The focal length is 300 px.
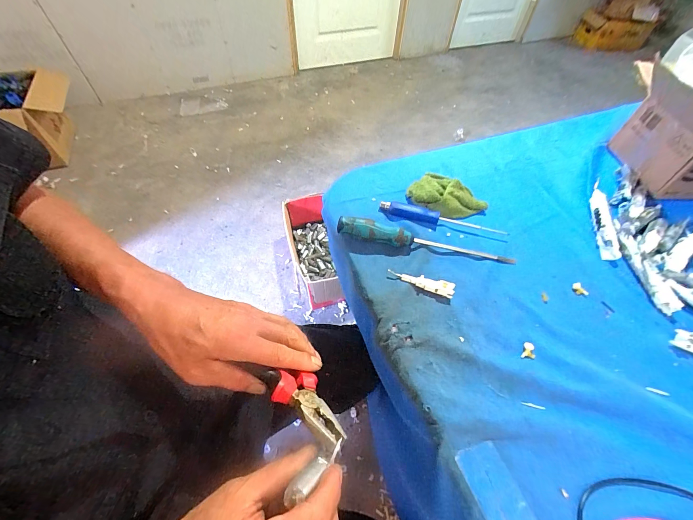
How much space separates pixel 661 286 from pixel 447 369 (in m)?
0.317

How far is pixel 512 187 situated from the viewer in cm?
52.2

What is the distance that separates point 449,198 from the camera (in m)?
0.468

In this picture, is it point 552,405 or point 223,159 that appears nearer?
point 552,405

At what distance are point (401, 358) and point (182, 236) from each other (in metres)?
1.213

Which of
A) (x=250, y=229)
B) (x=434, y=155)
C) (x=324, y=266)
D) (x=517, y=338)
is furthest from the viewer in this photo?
(x=250, y=229)

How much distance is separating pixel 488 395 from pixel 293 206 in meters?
0.969

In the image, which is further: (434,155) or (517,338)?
(434,155)

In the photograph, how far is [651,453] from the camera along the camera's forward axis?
29.1cm

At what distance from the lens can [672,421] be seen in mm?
308

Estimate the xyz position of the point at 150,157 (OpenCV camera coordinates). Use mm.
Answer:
(-984, -516, 1506)

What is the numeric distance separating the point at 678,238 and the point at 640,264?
88mm

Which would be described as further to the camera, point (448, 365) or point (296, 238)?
point (296, 238)

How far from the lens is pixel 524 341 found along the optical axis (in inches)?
14.01

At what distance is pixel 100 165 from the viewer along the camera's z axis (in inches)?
59.80

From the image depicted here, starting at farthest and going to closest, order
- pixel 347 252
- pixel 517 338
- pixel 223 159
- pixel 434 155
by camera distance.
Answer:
pixel 223 159
pixel 434 155
pixel 347 252
pixel 517 338

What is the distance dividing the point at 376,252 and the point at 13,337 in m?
0.358

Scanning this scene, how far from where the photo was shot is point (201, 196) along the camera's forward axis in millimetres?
1416

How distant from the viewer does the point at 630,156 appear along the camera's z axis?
556 mm

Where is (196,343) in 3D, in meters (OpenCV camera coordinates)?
(-0.130, 0.072, 0.260)

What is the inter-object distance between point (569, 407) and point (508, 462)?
0.091 m

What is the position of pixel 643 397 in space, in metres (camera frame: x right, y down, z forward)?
(0.315, 0.146, 0.320)

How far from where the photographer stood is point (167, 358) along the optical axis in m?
0.264
